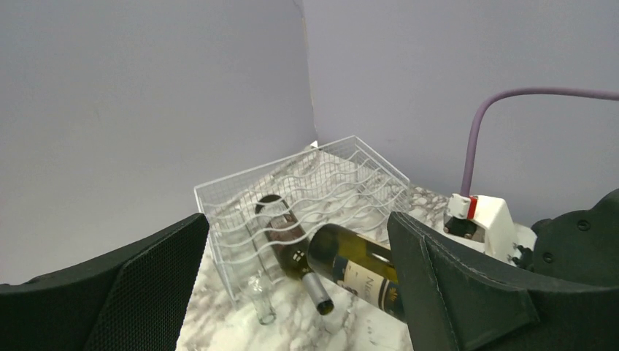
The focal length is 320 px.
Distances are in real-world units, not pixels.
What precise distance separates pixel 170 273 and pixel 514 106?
0.670m

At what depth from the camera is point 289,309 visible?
1.828ft

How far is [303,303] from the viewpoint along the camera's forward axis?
0.565 metres

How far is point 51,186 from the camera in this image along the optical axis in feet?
1.702

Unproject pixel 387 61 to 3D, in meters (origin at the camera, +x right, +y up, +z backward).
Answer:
(0.173, 0.268, -0.720)

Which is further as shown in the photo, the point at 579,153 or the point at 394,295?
the point at 579,153

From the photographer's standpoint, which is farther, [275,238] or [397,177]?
[397,177]

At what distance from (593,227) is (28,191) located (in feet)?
2.261

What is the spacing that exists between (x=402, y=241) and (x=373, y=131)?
0.754 metres

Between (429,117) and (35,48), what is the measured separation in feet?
2.361

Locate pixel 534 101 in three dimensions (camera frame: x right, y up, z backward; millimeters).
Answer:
(403, 141, -567)

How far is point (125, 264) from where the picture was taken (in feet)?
0.279

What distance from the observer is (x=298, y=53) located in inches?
33.28

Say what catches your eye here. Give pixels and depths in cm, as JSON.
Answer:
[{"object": "dark bottle", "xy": [281, 233], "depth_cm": 60.0}]

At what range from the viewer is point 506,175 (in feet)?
2.199

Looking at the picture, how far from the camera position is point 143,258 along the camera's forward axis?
0.300 feet

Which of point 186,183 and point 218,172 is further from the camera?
point 218,172

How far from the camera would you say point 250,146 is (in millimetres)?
825
